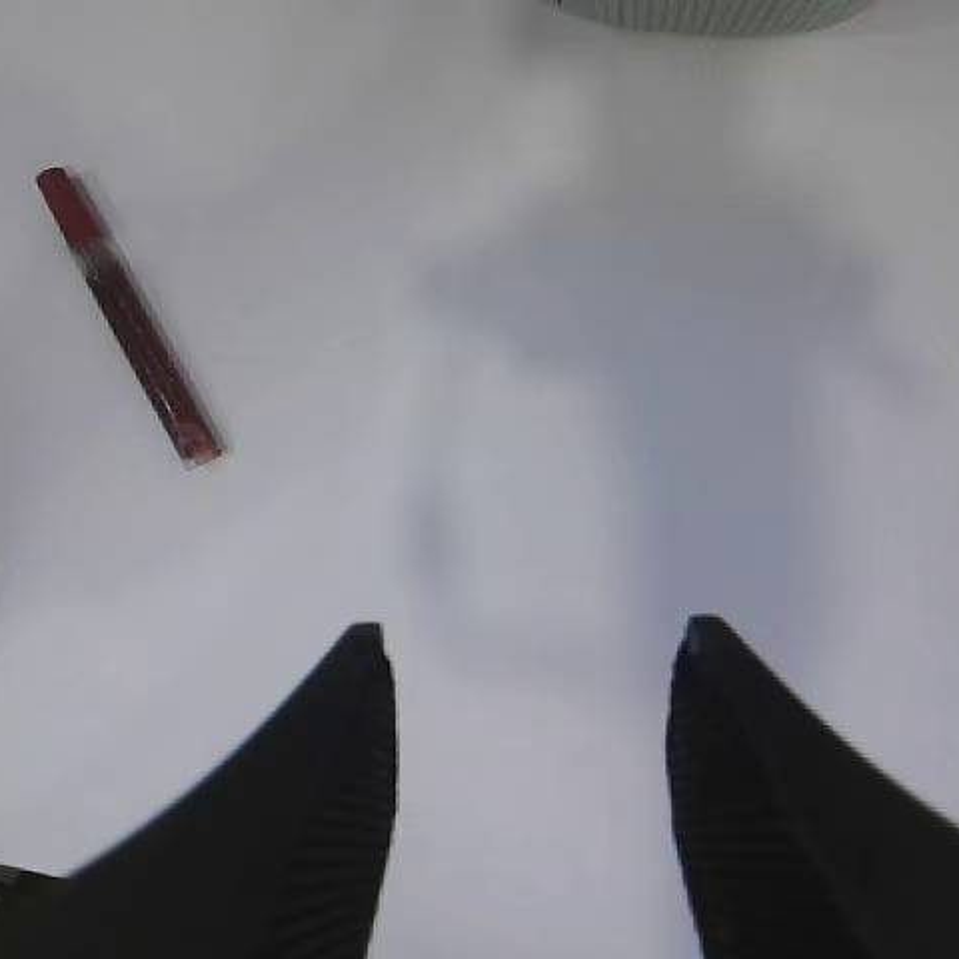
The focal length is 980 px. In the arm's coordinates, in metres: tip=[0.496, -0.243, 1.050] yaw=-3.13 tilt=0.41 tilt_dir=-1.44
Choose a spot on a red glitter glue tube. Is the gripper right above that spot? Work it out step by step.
Red glitter glue tube: pixel (156, 368)
Going straight down, the gripper lands at: (548, 494)
Error right in the image ≈ -0.150 m
Error up in the image ≈ 0.049 m
Image right, in the arm's axes = (cos(yaw), sin(yaw)) = (cos(-3.13), sin(-3.13)) = (-1.000, -0.012)
Image up, in the arm's axes = (-sin(yaw), cos(yaw)) = (0.012, -1.000)
Move = error right * image right + error up * image up = -0.150 * (-1.000, -0.012) + 0.049 * (0.012, -1.000) = (0.151, -0.047) m
New position = tip + move = (0.496, -0.243) + (0.151, -0.047) = (0.647, -0.290) m
Distance to move = sqrt(0.151^2 + (-0.047)^2) = 0.158 m
Lined up (within 0.02 m)? 0.158 >= 0.02, so no
